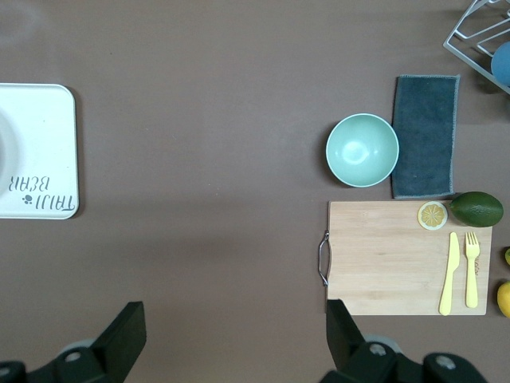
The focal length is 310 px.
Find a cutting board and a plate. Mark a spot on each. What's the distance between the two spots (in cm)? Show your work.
Cutting board: at (388, 261), depth: about 61.9 cm
Plate: at (37, 119), depth: about 59.9 cm
Offset across the image: about 75.0 cm
Depth offset = 61.9 - 59.9 = 2.0 cm
Total distance = sqrt(offset across the image^2 + depth offset^2) = sqrt(75.0^2 + 2.0^2) = 75.0 cm
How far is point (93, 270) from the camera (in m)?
0.631
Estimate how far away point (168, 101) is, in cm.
59.7
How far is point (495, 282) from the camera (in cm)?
63.1
